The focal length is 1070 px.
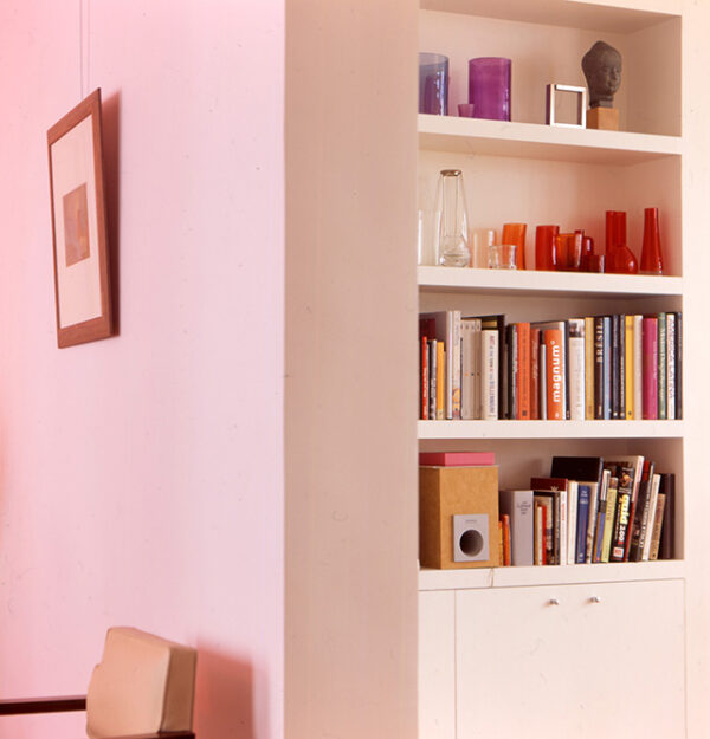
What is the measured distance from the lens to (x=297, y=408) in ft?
5.85

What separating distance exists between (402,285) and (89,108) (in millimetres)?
1251

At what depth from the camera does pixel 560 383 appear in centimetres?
360

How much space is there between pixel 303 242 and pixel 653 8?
2.41 m

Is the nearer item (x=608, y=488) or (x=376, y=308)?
(x=376, y=308)

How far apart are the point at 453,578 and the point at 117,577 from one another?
116cm

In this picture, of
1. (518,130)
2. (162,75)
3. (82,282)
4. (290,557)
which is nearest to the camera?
(290,557)

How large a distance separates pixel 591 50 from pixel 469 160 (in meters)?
0.56

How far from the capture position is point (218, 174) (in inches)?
81.8

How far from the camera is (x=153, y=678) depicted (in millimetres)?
2041

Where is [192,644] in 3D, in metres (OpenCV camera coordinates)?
(-0.33, 0.57, 2.20)

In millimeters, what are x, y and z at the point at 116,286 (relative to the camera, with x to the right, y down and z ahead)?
(-590, -205, 2662)

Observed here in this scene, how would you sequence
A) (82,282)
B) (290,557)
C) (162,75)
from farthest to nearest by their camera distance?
(82,282) → (162,75) → (290,557)

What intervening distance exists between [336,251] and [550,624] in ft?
6.76

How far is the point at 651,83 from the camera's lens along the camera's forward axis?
12.5 feet

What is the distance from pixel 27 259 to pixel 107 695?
5.47 ft

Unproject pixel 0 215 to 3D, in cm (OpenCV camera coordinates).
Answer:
(-123, -53, 372)

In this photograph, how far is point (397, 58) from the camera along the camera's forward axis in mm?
1887

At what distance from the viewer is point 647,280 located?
362cm

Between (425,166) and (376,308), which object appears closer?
(376,308)

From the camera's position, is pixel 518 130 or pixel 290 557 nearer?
pixel 290 557

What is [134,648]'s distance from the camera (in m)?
2.18

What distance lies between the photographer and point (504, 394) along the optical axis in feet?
11.7
